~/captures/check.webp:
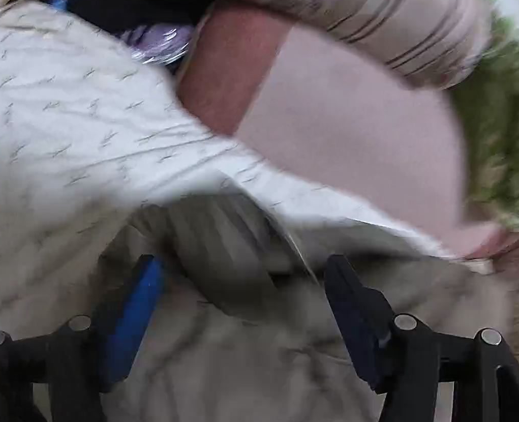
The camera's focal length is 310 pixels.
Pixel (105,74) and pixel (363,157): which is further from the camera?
pixel (363,157)

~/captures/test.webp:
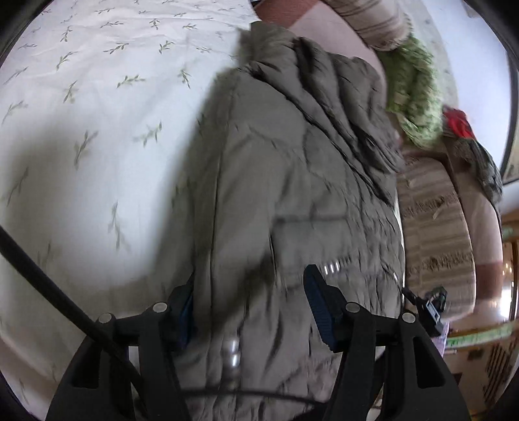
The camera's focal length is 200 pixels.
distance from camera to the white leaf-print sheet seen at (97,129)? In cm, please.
8.6

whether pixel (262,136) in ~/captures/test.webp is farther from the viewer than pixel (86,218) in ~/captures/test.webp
yes

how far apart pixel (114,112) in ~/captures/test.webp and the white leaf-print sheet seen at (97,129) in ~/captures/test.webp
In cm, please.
1.9

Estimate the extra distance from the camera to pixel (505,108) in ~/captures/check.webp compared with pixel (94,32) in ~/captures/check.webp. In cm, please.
8.3

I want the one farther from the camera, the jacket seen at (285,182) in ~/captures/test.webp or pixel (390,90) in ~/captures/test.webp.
pixel (390,90) in ~/captures/test.webp

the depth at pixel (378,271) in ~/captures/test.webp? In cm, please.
27.7

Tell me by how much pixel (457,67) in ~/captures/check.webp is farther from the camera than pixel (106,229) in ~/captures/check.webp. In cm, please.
5.7

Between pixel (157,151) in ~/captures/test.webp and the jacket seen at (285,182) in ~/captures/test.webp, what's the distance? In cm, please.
9.9

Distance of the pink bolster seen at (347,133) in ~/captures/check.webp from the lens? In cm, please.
41.6

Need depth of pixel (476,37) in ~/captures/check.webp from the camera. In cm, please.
29.1

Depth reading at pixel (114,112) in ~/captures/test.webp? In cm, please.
9.5

